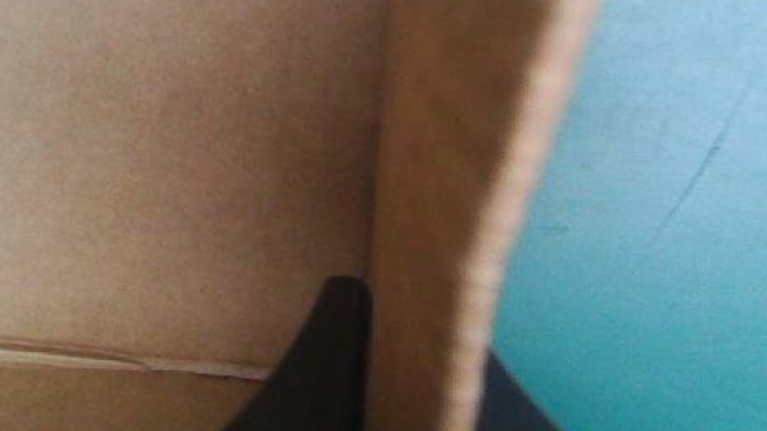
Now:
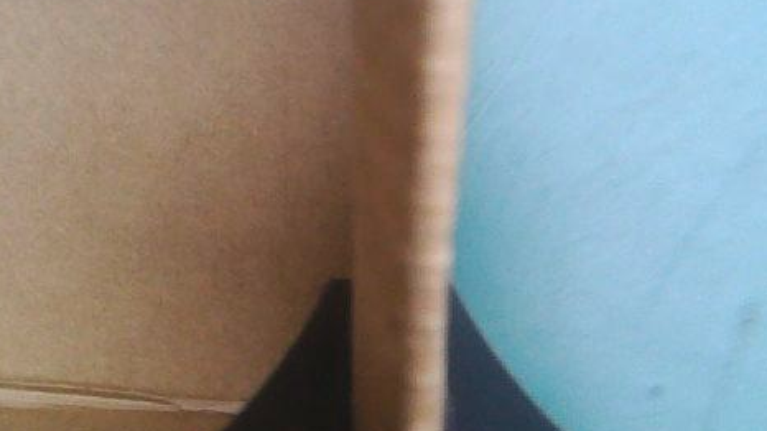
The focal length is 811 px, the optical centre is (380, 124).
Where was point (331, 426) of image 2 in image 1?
on the gripper
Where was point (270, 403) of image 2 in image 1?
on the gripper
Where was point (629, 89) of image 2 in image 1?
out of view
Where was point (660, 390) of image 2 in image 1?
out of view
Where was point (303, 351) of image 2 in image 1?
on the gripper
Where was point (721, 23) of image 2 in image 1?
out of view
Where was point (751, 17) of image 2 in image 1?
out of view
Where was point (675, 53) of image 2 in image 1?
out of view
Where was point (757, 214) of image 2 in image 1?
out of view
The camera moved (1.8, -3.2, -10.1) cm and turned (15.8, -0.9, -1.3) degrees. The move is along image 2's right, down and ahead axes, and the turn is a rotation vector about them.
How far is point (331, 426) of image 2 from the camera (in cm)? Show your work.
Match in image 1: it moves with the camera, so can't triangulate
Depth ≈ 8.0 cm
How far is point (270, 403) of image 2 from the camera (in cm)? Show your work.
Match in image 1: it moves with the camera, so can't triangulate
Depth ≈ 8.4 cm
